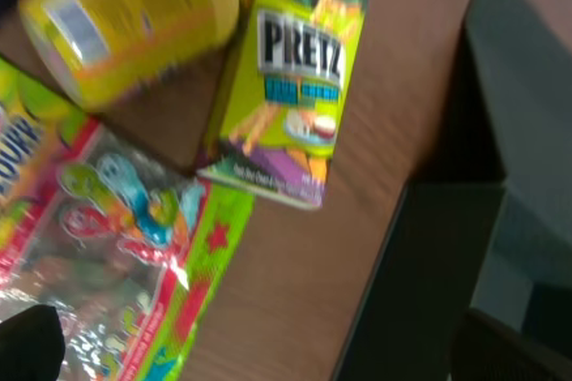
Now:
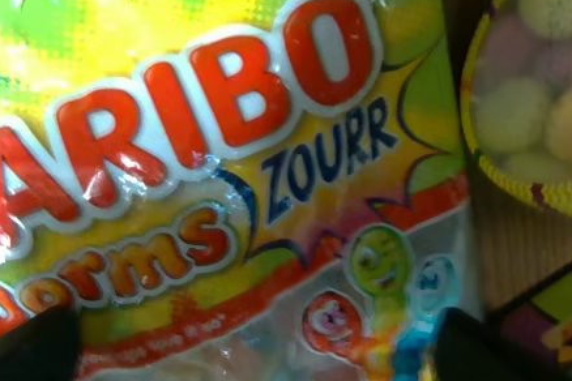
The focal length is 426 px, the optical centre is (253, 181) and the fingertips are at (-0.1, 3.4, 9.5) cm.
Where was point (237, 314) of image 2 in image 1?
[19, 241]
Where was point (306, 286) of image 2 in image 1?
[51, 211]
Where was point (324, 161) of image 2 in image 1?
[10, 156]
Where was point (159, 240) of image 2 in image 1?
out of view
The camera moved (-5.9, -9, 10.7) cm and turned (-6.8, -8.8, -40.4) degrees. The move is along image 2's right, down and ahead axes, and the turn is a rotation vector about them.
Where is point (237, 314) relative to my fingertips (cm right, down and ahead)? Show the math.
Match in image 1: (19, 241)
Lens distortion: small
With the camera's turn undone = (19, 241) rotated by (6.8, 8.8, 40.4) degrees = (124, 57)
Shift in y = 57 - 314 = -257 px
Pixels from centre = 57 - 181 = -124 px
Depth = (focal length × move down - pixels from centre × move ahead) / shift = (426 × (-9) - (-124) × 10.7) / (-257) = (-3834 - (-1326.8)) / (-257) = -2507.2 / (-257) = 9.8 cm
Right of the camera = (x - centre x) × depth / focal length = (237 - 253) × 9.8 / 426 = -0.4 cm
Down from the camera = (y - centre y) × depth / focal length = (314 - 181) × 9.8 / 426 = 3.1 cm
From the fingertips = (right, down, depth) - fingertips = (-0.4, 3.1, 9.8) - (-0.1, 3.4, 9.5) = (-0.3, -0.3, 0.3) cm
Would the fingertips close on that exact spot? yes
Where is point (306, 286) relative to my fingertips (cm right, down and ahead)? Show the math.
Match in image 1: (51, 211)
Lens distortion: small
With the camera's turn undone = (51, 211) rotated by (6.8, 8.8, 40.4) degrees = (163, 53)
Shift in y = 53 - 286 = -233 px
Pixels from centre = 53 - 181 = -128 px
Depth = (focal length × move down - pixels from centre × move ahead) / shift = (426 × (-9) - (-128) × 10.7) / (-233) = (-3834 - (-1369.6)) / (-233) = -2464.4 / (-233) = 10.6 cm
Right of the camera = (x - centre x) × depth / focal length = (306 - 253) × 10.6 / 426 = 1.3 cm
Down from the camera = (y - centre y) × depth / focal length = (286 - 181) × 10.6 / 426 = 2.6 cm
From the fingertips = (right, down, depth) - fingertips = (1.3, 2.6, 10.6) - (-0.1, 3.4, 9.5) = (1.4, -0.8, 1.1) cm
Would the fingertips close on that exact spot? maybe
